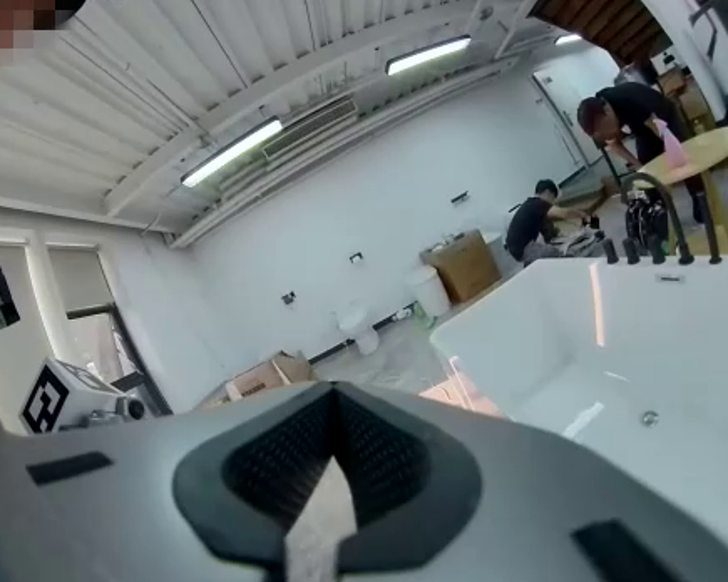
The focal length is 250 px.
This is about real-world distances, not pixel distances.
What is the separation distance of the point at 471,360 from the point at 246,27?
2489 millimetres

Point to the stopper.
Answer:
(646, 420)

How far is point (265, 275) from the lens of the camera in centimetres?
340.1

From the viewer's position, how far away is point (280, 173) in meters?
2.741

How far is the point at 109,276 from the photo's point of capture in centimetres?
185.8

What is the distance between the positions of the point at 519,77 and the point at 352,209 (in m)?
3.964

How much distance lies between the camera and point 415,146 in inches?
130.25

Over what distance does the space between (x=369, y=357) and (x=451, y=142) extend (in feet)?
10.601

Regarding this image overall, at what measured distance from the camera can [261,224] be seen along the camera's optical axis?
10.894 ft

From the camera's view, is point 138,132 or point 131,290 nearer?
point 138,132

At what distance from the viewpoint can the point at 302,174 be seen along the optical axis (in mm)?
3210

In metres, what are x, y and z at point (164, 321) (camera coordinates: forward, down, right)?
(2.315, 0.410, -2.184)

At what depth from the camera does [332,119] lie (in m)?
2.472

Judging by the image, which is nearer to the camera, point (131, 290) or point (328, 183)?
point (131, 290)

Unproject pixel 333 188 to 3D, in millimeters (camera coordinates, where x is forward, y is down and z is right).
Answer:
(3328, -1446, -409)

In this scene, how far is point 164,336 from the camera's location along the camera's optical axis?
2.233 m

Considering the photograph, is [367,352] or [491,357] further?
[367,352]

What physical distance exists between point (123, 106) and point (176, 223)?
203.2 cm
